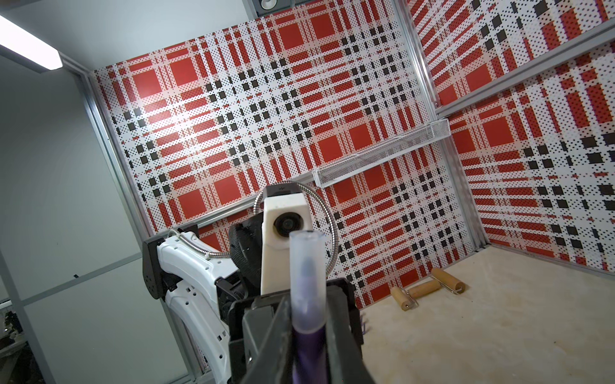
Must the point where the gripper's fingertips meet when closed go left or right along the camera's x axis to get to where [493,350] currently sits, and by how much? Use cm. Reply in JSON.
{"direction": "right", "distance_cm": 34.4}

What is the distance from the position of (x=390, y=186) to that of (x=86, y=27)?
3.435 feet

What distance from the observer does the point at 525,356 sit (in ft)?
1.23

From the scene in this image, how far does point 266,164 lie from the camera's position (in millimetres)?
696

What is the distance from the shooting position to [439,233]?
774 millimetres

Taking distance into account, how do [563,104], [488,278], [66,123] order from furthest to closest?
[66,123] > [488,278] > [563,104]

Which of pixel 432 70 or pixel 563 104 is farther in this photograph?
pixel 432 70

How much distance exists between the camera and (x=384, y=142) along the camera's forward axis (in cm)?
69.1

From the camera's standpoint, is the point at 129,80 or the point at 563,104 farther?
the point at 129,80

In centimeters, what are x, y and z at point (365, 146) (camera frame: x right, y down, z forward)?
(19.3, -13.7, 73.7)

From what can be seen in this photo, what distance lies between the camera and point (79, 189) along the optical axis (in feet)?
2.08

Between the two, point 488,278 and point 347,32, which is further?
point 347,32

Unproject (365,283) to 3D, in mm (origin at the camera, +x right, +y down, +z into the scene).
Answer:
(194, 302, 740)

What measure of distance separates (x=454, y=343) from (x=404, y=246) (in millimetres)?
332

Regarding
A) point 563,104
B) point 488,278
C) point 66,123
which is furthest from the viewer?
point 66,123

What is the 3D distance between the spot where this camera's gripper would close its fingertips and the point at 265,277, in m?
0.09

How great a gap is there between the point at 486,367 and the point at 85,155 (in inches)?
42.52

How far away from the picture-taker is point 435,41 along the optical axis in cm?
67.4

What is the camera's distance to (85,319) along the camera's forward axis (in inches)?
25.30

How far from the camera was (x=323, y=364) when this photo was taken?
8.3 cm

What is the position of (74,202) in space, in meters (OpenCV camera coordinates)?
(-0.694, 0.037, 0.634)

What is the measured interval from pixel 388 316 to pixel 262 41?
859 mm

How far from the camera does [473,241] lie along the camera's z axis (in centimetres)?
76.9

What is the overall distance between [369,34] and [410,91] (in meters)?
0.23

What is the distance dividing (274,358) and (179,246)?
39.0 cm

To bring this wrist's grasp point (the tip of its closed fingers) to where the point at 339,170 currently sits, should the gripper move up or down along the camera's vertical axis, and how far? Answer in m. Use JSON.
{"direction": "up", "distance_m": 0.106}

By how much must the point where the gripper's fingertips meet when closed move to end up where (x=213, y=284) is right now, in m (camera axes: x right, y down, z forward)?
(-0.140, 0.079, 0.216)
